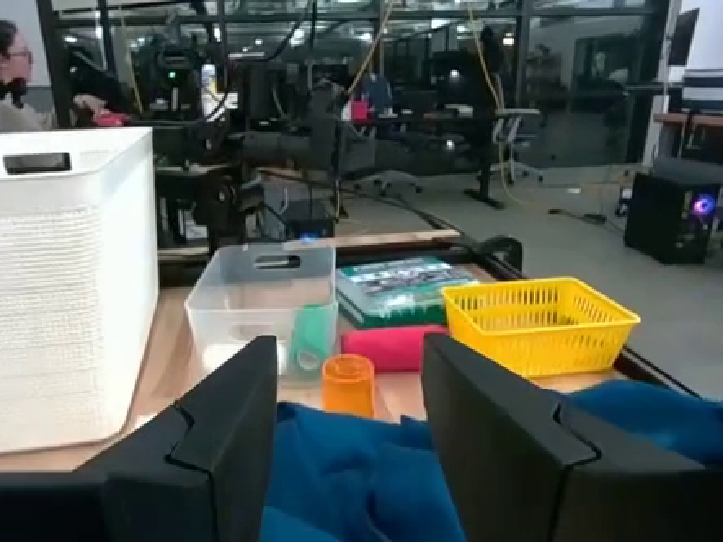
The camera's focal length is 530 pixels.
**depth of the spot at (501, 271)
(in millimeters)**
741 millimeters

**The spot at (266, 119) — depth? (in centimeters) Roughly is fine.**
67 centimeters

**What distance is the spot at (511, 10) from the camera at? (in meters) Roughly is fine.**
4.64 meters

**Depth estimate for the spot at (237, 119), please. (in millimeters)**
676 millimeters

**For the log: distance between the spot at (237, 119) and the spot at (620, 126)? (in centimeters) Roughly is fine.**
513 centimeters

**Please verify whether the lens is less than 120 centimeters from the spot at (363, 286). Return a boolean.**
true

